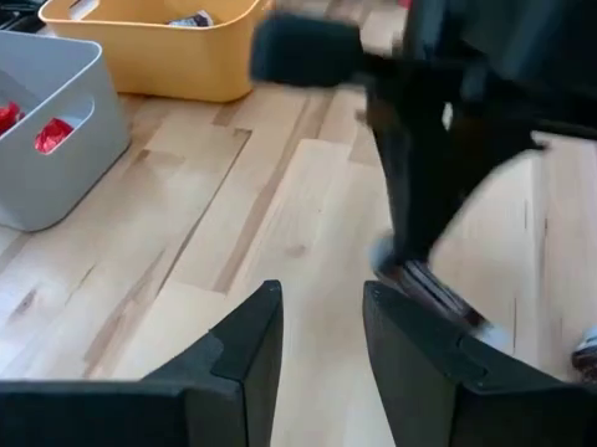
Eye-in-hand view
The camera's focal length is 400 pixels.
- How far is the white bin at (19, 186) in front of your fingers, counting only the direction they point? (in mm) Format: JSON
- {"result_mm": 161}
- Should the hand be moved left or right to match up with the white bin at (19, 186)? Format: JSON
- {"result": "left"}
